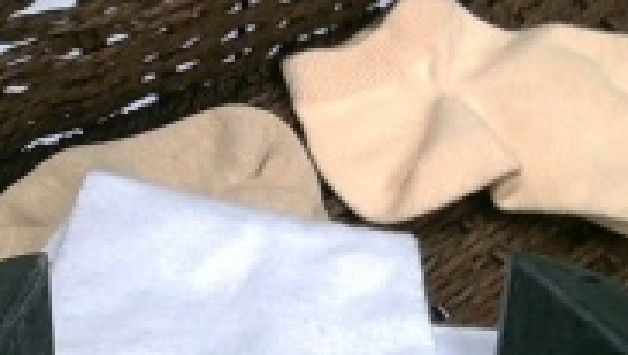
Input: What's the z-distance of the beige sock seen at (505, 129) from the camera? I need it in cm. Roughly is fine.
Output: 23
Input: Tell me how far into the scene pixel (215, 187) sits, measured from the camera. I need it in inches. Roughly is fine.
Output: 8
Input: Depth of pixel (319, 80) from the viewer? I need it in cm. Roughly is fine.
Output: 24
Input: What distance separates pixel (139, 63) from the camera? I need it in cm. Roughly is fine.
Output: 21
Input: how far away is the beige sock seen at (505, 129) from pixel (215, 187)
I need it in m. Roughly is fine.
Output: 0.09
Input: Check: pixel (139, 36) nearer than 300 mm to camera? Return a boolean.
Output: True
